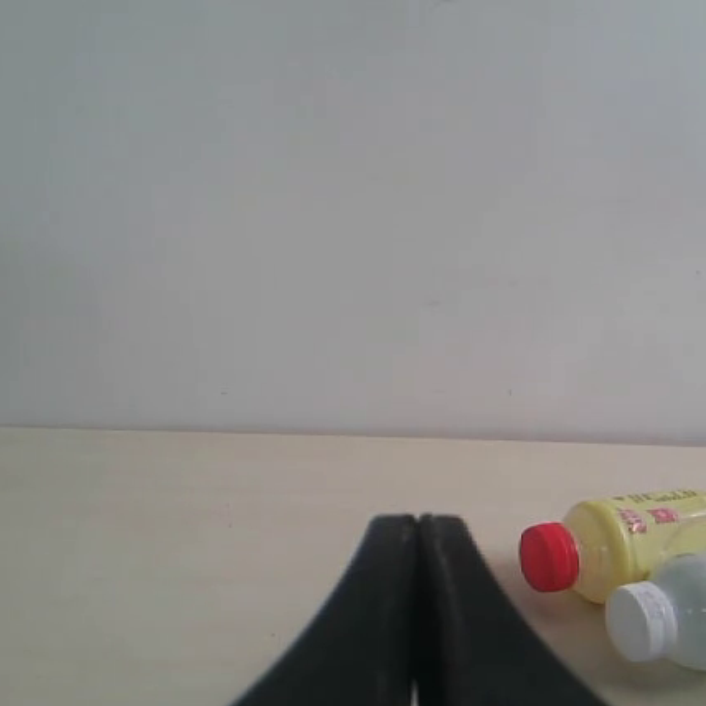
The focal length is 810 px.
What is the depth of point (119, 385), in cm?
67.9
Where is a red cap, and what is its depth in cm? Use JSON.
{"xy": [548, 556], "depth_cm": 49.1}
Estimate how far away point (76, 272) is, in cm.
64.3
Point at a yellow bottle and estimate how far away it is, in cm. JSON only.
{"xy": [607, 545], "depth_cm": 48.9}
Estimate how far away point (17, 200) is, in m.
0.617
